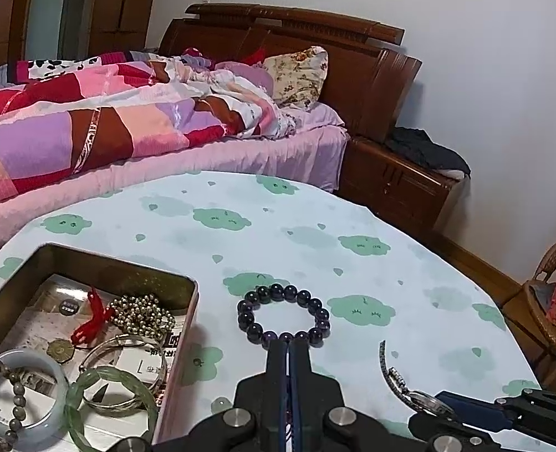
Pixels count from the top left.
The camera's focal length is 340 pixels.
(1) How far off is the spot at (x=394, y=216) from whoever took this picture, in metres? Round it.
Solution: 1.49 m
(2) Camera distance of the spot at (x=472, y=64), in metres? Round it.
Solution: 1.38 m
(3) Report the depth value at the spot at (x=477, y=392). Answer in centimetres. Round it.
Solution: 25 cm
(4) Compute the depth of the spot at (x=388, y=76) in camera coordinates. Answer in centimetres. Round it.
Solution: 149 cm
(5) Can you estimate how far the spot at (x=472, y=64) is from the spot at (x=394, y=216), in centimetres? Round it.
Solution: 91 cm
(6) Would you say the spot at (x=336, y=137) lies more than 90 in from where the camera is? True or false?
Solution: false
